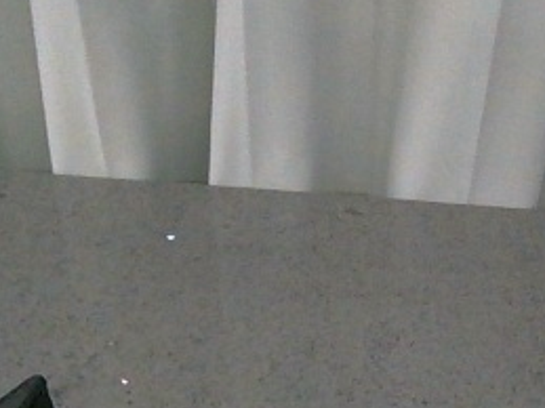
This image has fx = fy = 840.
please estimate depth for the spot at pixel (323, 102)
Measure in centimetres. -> 65.6 centimetres or so.
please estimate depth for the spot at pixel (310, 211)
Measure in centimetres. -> 65.6 centimetres or so.
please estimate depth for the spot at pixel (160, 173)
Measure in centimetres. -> 72.1 centimetres or so.
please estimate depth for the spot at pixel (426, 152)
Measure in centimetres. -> 65.1 centimetres or so.
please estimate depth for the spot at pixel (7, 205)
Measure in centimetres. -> 66.4 centimetres or so.
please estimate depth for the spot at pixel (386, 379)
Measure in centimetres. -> 48.7 centimetres or so.
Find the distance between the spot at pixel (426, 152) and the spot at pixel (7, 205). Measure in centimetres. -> My estimate is 32.8 centimetres.
